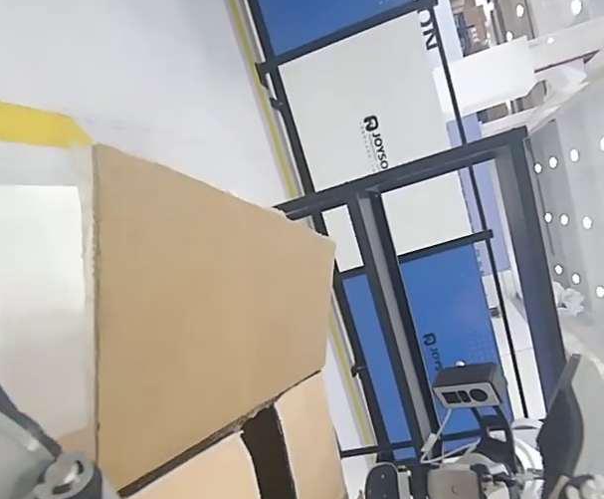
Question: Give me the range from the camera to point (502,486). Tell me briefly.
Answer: Point (502,486) sits 1.3 feet from the camera.

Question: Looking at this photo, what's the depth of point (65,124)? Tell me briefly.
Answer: Point (65,124) is at a depth of 4.6 feet.

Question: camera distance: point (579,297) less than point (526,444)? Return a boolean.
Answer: false

